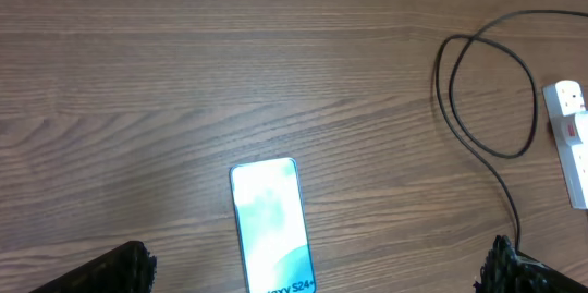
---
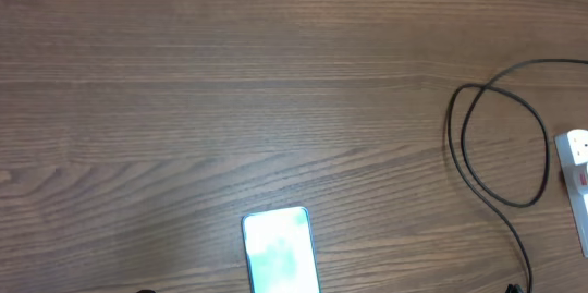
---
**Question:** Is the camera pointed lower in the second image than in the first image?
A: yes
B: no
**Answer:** B: no

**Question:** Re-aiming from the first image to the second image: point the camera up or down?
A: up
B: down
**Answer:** A: up

